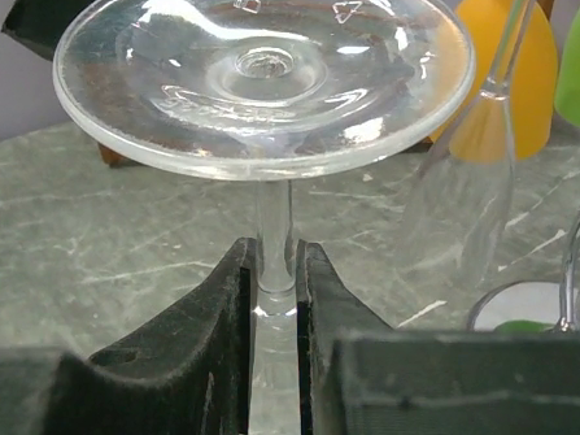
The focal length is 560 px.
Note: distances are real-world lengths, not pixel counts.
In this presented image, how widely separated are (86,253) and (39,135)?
252mm

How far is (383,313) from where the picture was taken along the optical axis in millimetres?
485

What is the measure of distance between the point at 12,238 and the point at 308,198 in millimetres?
307

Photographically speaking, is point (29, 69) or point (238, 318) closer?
point (238, 318)

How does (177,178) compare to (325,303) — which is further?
(177,178)

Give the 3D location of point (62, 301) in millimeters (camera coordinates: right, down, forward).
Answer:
(-204, 75, 513)

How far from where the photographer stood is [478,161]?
11.20 inches

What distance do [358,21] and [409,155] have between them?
57.3cm

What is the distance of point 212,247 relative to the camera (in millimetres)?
557

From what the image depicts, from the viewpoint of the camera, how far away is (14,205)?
0.62 metres

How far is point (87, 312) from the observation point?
1.651 ft

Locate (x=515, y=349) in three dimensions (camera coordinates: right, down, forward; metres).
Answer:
(0.014, 0.008, 0.034)

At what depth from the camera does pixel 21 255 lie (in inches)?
22.10

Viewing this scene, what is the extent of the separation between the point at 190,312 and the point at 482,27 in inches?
11.27

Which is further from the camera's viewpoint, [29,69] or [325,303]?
[29,69]

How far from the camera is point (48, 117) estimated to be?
763 mm

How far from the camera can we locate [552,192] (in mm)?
595

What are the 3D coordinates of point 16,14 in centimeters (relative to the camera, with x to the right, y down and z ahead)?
(-8.5, -6.3, 17.3)

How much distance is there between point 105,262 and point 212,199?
0.428 feet

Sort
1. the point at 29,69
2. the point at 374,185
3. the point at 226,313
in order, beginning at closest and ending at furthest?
the point at 226,313 < the point at 374,185 < the point at 29,69

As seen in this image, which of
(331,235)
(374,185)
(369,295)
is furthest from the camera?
(374,185)

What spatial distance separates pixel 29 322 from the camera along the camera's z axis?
0.50 meters

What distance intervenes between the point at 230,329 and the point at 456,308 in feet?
1.39
